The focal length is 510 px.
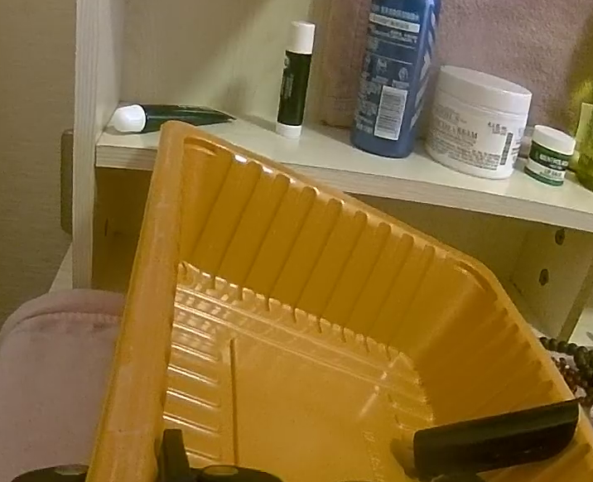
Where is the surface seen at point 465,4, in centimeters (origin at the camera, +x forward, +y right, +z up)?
(34.7, 12.3, 16.1)

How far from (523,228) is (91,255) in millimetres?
332

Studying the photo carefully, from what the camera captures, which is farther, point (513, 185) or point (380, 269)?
point (513, 185)

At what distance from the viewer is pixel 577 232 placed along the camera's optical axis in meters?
0.374

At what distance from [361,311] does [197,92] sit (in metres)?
0.178

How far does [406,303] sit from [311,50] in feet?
0.527

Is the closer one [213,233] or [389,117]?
[213,233]

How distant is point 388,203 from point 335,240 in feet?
0.381

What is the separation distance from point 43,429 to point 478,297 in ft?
0.738

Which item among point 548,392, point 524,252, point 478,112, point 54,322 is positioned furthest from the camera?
point 524,252

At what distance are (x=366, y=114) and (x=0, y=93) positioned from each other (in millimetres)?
242

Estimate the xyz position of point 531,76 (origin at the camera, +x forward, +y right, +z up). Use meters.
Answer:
(0.372, 0.176, 0.121)

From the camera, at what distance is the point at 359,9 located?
341 millimetres

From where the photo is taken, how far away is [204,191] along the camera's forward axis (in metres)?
0.265

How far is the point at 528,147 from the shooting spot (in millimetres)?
378

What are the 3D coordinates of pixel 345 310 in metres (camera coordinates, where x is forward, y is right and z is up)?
(0.296, 0.027, -0.036)

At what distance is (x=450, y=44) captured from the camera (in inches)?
14.02

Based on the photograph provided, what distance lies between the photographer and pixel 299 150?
33.6 cm

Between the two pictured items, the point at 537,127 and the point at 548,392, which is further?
the point at 537,127

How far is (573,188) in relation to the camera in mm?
375

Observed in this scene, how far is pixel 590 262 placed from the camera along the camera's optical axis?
1.180 feet

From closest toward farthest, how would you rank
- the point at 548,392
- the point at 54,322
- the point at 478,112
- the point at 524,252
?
the point at 548,392 → the point at 54,322 → the point at 478,112 → the point at 524,252

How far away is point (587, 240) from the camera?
36.4 cm
